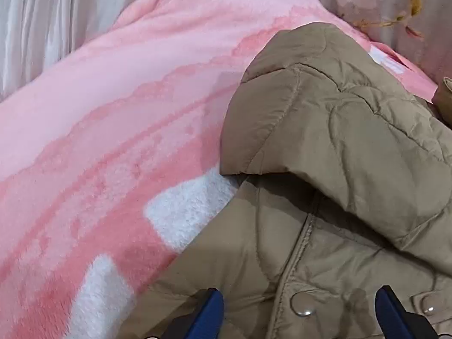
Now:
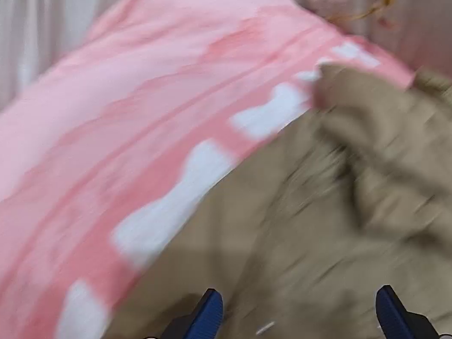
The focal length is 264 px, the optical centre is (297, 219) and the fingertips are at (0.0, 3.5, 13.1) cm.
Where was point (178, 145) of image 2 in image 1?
[213, 130]
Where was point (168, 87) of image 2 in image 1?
[200, 75]
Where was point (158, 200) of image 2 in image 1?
[191, 181]
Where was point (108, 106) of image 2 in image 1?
[138, 87]
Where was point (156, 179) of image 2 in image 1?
[191, 160]
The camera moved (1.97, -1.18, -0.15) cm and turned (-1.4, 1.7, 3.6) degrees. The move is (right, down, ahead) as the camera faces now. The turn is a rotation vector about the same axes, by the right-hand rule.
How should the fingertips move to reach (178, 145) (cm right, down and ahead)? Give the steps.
Match in image 1: (213, 130)
Lens distortion: too large to triangulate
Depth by eye ≈ 19.2 cm
Right of the camera ≈ -9.7 cm
Down from the camera ≈ -6.0 cm
From the fingertips = (right, down, depth) - fingertips = (-9.7, -6.0, 19.2) - (0.0, 3.5, 13.1) = (-9.7, -9.5, 6.1) cm
Would closing now pinch that exact spot? no
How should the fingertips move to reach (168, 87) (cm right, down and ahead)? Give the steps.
Match in image 1: (200, 75)
Lens distortion: too large to triangulate
Depth by eye ≈ 24.0 cm
Right of the camera ≈ -14.3 cm
Down from the camera ≈ -14.6 cm
From the fingertips = (right, down, depth) - fingertips = (-14.3, -14.6, 24.0) - (0.0, 3.5, 13.1) = (-14.3, -18.1, 10.9) cm
Would closing now pinch that exact spot? no
